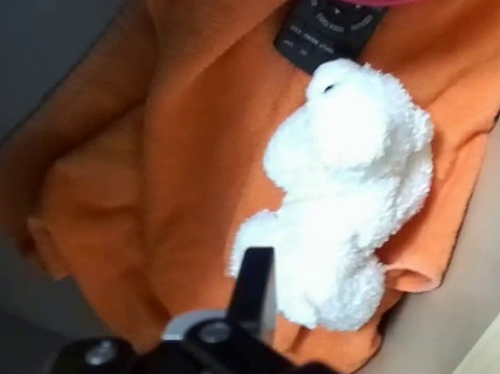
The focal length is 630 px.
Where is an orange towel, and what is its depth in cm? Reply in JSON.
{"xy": [121, 185], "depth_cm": 50.3}
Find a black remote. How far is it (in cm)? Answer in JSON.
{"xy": [329, 28], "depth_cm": 36.7}
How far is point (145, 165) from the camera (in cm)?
47.1
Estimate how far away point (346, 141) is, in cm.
34.0
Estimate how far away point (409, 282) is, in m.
0.422
